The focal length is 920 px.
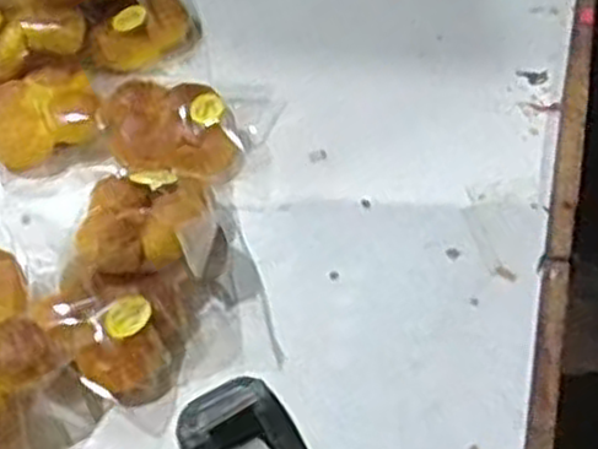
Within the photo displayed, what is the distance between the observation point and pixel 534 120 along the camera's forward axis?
0.87 m

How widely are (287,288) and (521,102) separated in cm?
30.3

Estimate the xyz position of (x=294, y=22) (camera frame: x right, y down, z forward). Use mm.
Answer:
(-5, -214, 974)

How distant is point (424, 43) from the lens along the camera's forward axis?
954 mm

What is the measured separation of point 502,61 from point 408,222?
0.735ft

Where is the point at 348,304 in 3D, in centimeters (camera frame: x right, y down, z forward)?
(4.1, 6.6, 76.8)

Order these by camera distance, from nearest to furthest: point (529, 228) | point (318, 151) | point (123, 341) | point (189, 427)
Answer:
point (189, 427)
point (123, 341)
point (529, 228)
point (318, 151)

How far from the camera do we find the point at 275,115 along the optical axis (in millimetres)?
886

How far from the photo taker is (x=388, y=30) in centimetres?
97.0

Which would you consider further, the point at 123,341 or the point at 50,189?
the point at 50,189

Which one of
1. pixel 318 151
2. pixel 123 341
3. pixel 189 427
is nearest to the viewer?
pixel 189 427

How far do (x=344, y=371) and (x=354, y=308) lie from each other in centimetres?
5.8

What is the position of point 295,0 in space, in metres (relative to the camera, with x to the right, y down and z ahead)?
(-0.004, -0.244, 1.000)

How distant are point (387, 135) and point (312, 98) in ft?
0.28

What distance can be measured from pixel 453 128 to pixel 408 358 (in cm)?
25.4

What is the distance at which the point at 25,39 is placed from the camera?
0.88 m

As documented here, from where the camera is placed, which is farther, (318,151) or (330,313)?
(318,151)

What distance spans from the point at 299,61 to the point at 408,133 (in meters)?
0.14

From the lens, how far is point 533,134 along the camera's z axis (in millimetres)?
857

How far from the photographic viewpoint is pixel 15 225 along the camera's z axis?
2.673 feet

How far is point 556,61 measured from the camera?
0.90 metres

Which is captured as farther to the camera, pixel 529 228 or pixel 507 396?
pixel 529 228

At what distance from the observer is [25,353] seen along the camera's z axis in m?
0.66
